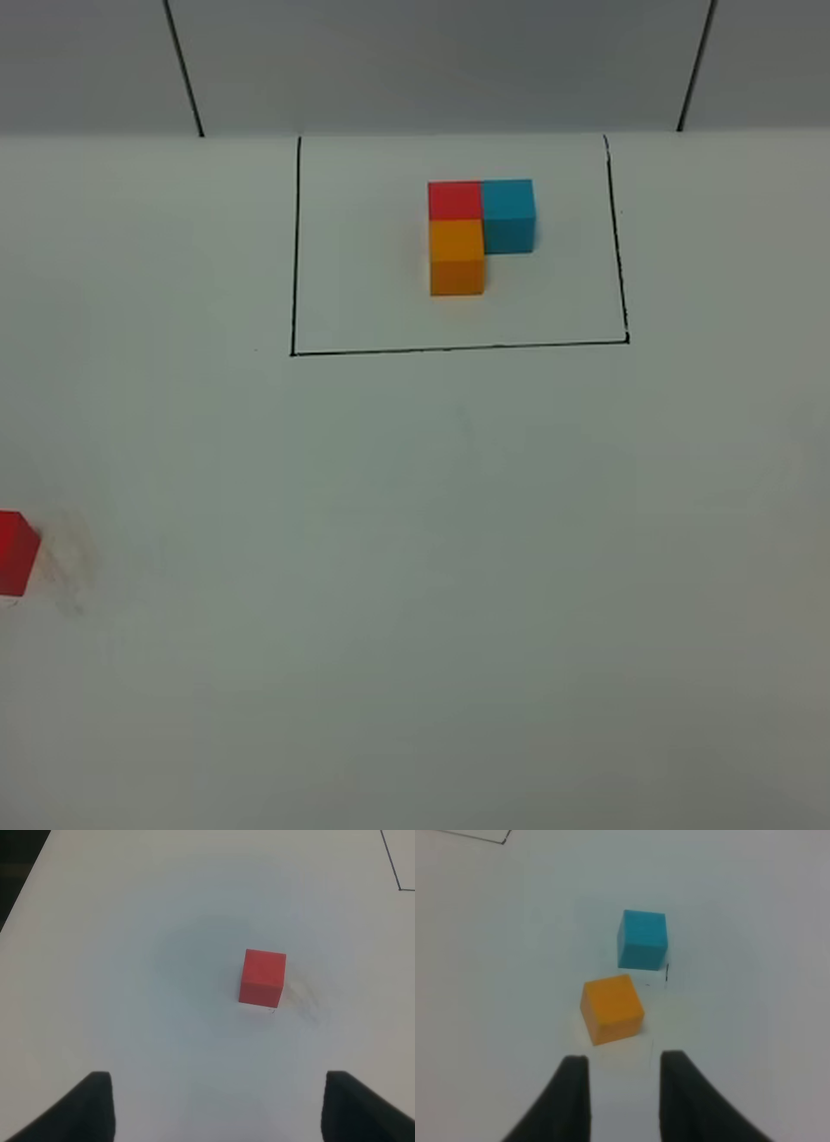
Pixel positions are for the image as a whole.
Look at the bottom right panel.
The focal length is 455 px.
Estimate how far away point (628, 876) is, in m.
0.53
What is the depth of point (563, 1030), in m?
0.39
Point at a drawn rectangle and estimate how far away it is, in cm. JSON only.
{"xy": [504, 841], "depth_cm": 54.0}
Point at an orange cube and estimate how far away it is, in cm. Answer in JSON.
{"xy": [611, 1009], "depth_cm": 36.7}
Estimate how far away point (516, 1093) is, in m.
0.35
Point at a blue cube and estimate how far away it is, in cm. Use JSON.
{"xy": [641, 939], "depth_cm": 41.5}
